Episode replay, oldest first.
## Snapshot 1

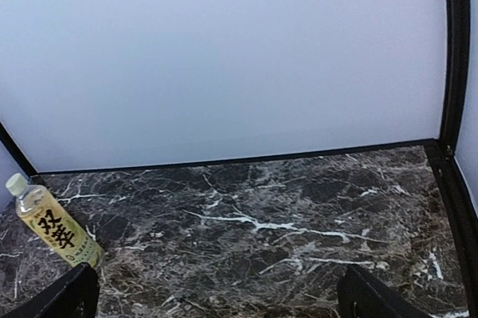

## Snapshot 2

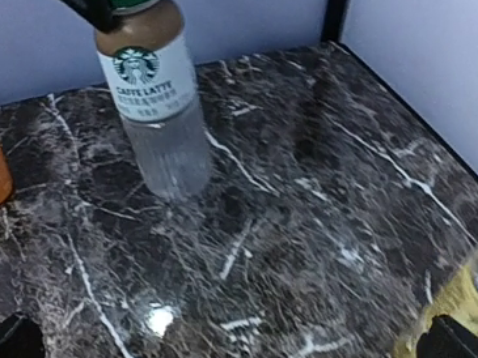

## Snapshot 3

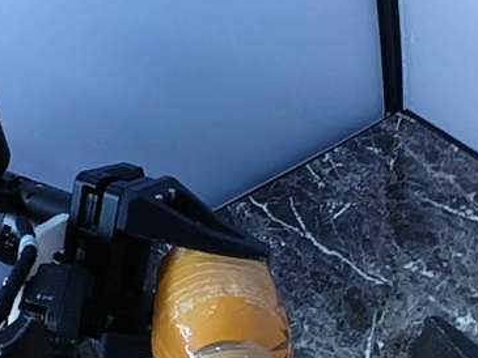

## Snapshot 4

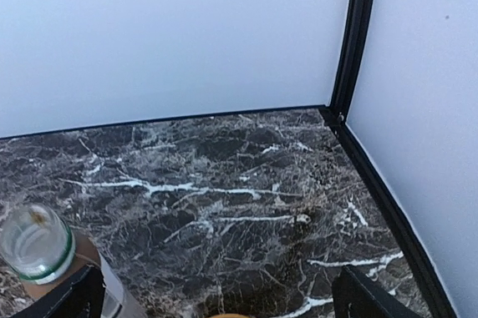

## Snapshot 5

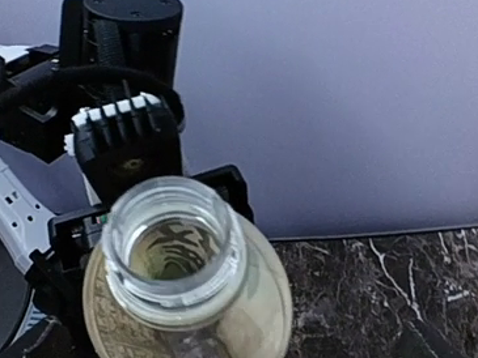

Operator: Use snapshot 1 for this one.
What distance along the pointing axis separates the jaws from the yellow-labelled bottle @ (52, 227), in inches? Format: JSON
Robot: {"estimate_in": 8.1}
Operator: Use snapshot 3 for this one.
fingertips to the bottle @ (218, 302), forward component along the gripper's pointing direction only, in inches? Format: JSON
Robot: {"estimate_in": 2.5}
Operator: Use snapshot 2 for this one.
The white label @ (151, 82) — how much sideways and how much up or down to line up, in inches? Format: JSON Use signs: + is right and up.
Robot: {"right_in": -1.8, "up_in": 0.0}
